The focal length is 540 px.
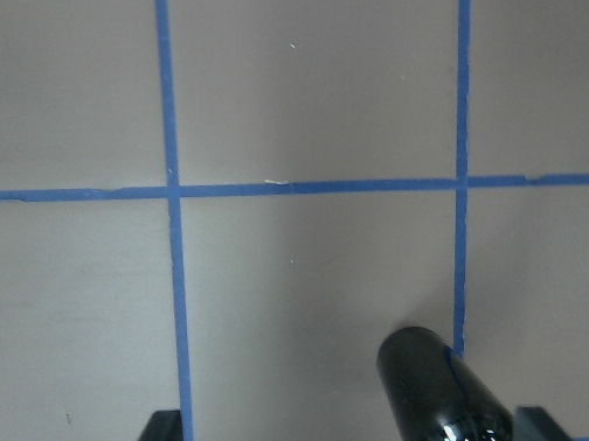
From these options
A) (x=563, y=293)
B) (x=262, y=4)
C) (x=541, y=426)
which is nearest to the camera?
(x=541, y=426)

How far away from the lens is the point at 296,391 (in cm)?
47.4

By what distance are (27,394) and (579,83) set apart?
21.15 inches

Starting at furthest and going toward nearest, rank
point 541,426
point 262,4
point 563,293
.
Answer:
point 563,293, point 262,4, point 541,426

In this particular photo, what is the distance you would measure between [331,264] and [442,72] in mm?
183

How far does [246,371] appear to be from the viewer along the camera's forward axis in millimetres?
471

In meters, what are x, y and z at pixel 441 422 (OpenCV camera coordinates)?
(0.087, 0.120, 0.317)

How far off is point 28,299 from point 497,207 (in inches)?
15.90

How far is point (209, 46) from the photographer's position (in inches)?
17.10

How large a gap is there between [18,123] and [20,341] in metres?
0.184

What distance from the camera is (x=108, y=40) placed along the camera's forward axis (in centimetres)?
43.2

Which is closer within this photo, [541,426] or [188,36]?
[541,426]

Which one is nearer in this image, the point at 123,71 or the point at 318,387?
the point at 123,71

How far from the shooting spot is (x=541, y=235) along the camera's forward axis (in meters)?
0.460

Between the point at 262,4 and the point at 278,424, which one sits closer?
the point at 262,4

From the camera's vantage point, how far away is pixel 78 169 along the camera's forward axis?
44.6 centimetres

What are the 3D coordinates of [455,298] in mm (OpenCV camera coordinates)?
(139, 67, 466)

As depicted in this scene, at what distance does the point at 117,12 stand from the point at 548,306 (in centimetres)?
43.6

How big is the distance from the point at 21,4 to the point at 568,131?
45.3 centimetres

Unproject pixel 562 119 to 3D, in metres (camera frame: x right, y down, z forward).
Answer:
(0.224, -0.084, 0.447)

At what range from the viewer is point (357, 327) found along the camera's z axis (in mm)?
468

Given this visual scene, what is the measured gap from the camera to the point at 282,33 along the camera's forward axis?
434 millimetres

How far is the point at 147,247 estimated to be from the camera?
17.92 inches
